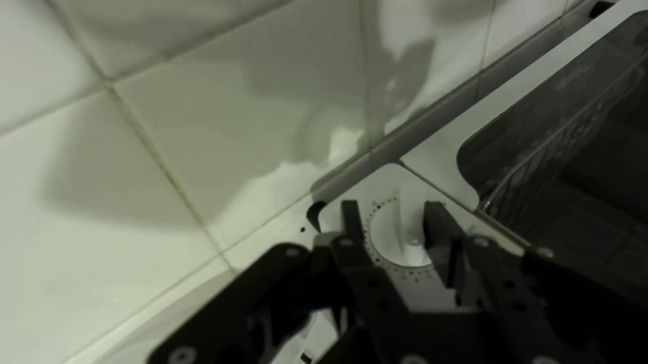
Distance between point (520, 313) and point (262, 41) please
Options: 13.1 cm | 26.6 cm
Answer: 13.1 cm
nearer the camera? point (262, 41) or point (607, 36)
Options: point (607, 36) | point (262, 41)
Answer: point (262, 41)
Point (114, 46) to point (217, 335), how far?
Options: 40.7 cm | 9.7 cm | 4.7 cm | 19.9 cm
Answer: 9.7 cm
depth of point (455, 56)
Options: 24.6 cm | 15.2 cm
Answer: 24.6 cm
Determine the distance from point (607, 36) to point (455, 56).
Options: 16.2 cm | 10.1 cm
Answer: 16.2 cm
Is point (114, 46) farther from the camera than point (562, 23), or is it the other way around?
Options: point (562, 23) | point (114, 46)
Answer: point (562, 23)
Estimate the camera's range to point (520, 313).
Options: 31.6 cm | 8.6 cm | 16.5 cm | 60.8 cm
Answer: 8.6 cm
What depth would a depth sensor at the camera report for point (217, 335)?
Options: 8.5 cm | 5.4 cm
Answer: 8.5 cm
